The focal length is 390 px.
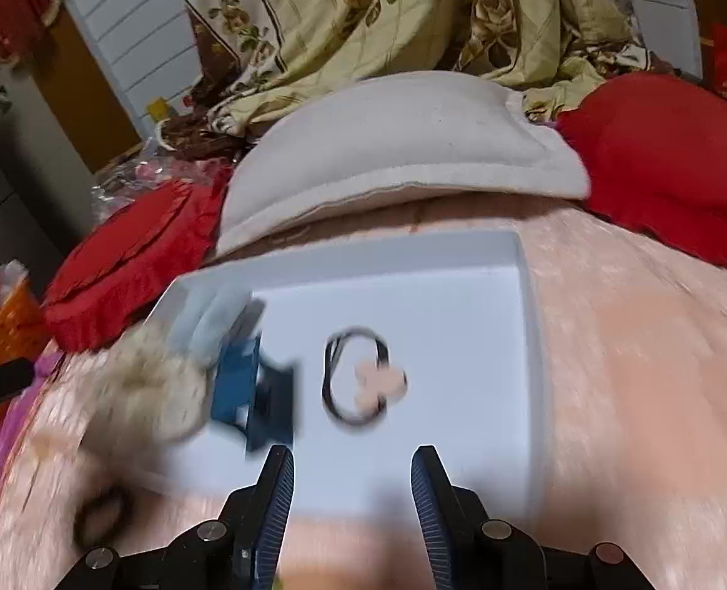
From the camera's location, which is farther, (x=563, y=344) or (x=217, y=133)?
(x=217, y=133)

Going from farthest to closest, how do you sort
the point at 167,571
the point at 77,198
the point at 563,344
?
the point at 77,198 > the point at 563,344 > the point at 167,571

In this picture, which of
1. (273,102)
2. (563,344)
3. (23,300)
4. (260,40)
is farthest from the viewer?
(260,40)

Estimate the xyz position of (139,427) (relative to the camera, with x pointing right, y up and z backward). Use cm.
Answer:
(-16.8, -9.4, -24.0)

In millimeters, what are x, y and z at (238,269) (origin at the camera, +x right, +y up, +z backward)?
(-119, 27, -356)

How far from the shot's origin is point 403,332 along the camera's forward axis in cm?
26.6

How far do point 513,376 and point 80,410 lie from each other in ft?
1.40

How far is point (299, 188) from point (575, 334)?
0.915 feet

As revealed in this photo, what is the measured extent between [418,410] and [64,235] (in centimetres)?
187.3

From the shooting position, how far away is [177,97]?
101.5 centimetres

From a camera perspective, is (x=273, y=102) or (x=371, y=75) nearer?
(x=371, y=75)

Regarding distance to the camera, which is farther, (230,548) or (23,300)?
(23,300)

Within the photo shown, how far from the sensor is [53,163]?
1.17 meters

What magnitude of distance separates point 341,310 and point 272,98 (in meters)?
0.66

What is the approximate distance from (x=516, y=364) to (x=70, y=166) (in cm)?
171.7

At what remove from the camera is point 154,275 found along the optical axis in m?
0.37

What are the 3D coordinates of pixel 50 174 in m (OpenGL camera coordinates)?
(-1.330, 0.603, -1.213)

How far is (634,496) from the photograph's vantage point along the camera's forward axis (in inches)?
5.37

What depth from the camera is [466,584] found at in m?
0.06

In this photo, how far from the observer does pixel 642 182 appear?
273mm

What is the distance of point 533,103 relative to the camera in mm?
648

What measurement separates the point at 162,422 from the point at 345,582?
177 millimetres

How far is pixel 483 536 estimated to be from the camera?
68mm
